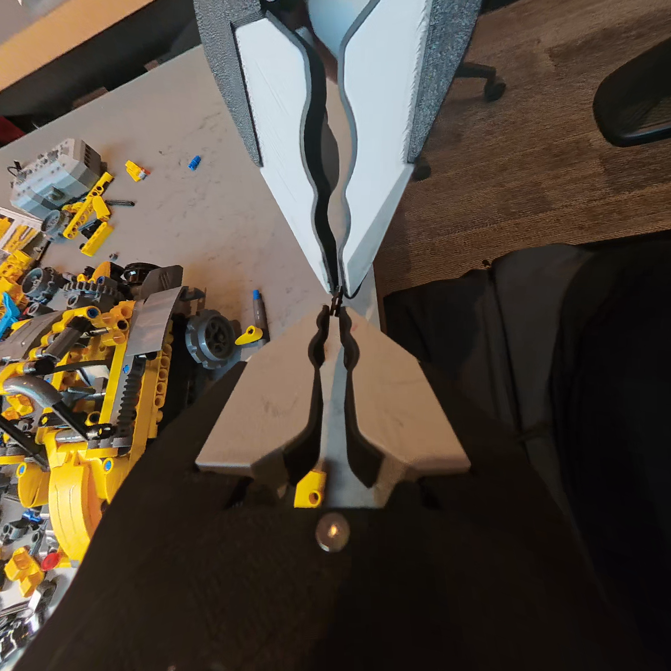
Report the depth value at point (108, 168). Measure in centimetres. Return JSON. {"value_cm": 34.4}
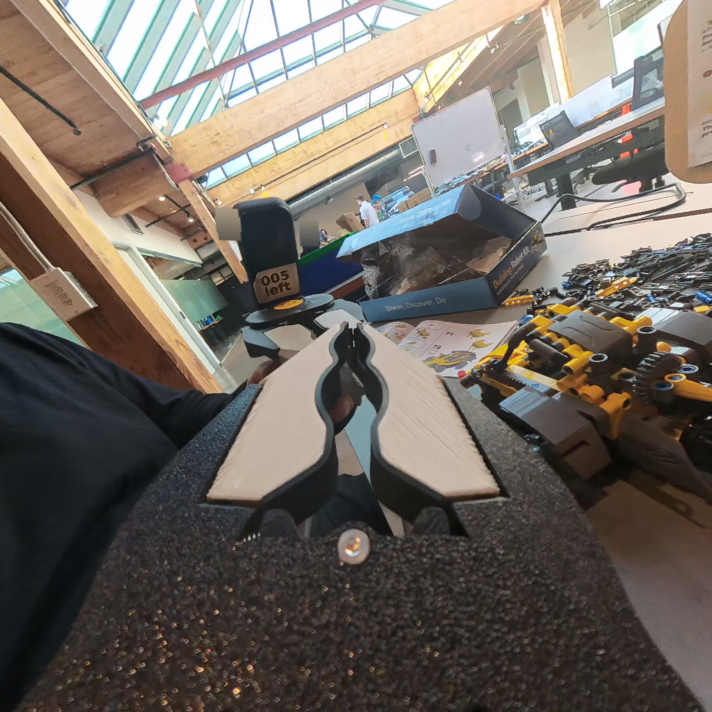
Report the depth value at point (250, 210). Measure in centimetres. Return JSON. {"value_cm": 21.8}
